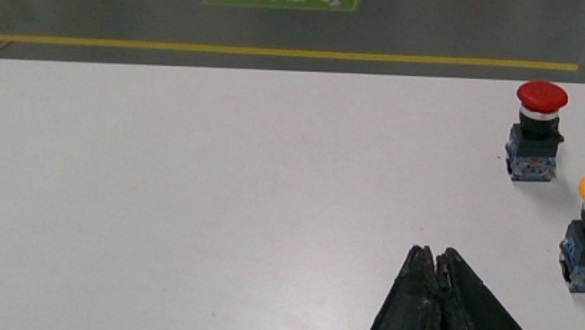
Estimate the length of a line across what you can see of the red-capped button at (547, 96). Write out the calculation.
Actual size ≈ 3.6 cm
Opposite edges: (518, 96), (567, 96)
Apparent size = 567 − 518 = 49 px
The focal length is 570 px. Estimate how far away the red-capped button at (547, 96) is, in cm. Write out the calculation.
Distance from the camera = focal length × actual size ÷ apparent size = 570 × 3.6 ÷ 49 = 41.9 cm
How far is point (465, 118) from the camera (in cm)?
53.4
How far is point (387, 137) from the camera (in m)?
0.51
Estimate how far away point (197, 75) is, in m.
0.60
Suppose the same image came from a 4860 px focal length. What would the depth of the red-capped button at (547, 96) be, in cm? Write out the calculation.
Distance from the camera = focal length × actual size ÷ apparent size = 4860 × 3.6 ÷ 49 = 357.1 cm
